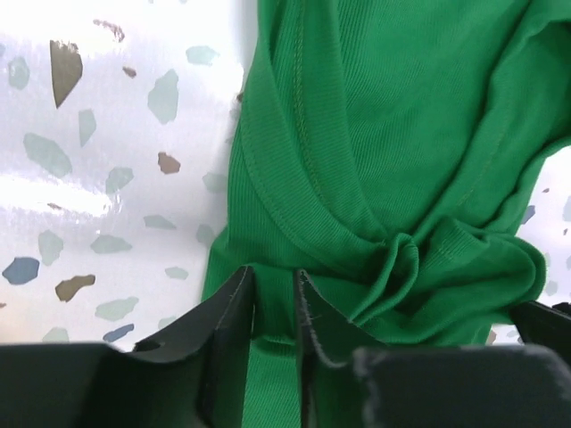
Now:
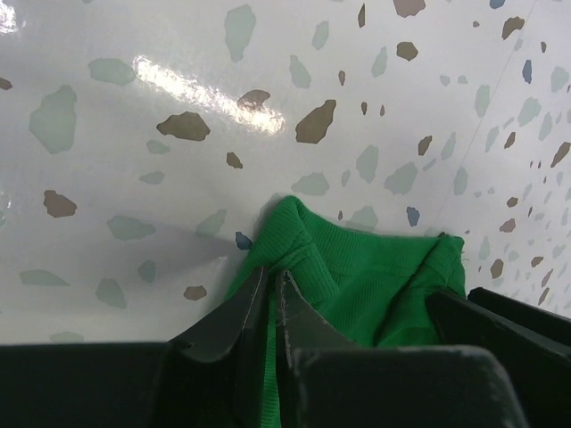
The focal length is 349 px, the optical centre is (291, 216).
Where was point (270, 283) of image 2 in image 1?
on the gripper
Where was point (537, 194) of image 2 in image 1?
out of view
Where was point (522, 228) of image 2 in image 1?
out of view
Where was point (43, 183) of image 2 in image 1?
[157, 146]
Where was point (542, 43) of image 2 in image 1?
out of view
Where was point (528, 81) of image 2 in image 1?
out of view
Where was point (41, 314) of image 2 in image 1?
[158, 251]
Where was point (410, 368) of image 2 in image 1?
on the gripper
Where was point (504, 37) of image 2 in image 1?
out of view
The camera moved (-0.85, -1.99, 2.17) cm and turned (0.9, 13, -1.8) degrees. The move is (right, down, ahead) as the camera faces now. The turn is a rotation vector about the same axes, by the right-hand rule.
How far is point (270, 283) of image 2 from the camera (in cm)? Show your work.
In image 1: it moves with the camera, so can't triangulate
Depth by eye ≈ 12.0 cm
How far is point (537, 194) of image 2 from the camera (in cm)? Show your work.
In image 1: out of view, so can't triangulate
Depth by eye ≈ 27.3 cm
